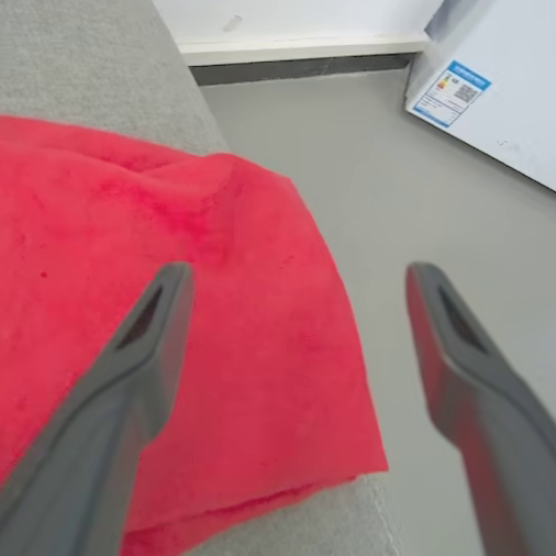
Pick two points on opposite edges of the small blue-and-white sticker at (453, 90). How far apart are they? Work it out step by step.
Real span ≈ 10.6 cm
Endpoints: (426, 120), (473, 71)
Span in the image = sqrt((473 - 426)^2 + (120 - 71)^2) = 68 px
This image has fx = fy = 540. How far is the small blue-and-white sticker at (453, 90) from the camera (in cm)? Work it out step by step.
Distance = focal length * real span / span in the image = 540 * 10.6 / 68 = 84.2 cm
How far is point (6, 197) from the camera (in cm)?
17.9
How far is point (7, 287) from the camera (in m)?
0.166
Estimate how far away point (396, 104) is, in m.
0.896
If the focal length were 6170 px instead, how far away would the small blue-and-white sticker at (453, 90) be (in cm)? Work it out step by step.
Distance = focal length * real span / span in the image = 6170 * 10.6 / 68 = 961.8 cm
